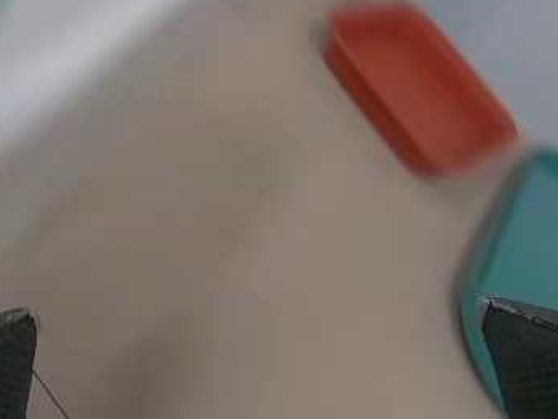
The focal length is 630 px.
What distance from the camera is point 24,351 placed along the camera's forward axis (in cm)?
8.9

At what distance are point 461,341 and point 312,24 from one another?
0.673 ft

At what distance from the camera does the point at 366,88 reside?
358 mm

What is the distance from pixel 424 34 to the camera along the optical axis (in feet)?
1.417

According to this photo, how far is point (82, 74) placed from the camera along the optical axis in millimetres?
123

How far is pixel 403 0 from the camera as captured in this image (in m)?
0.470

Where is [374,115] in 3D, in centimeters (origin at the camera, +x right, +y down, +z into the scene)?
(5.2, -5.1, 35.8)

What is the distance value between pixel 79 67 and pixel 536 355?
96 millimetres

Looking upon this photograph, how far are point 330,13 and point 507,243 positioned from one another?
0.167 m

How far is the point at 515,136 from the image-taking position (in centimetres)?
42.7

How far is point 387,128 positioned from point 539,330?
0.277 m

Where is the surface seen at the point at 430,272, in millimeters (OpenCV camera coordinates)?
(75, 32, 319)

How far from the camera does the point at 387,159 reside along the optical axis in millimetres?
353

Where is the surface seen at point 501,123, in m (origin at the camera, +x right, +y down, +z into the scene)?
(0.142, -0.054, 0.424)

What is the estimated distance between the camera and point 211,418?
19.5cm

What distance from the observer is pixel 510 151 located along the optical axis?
0.449m
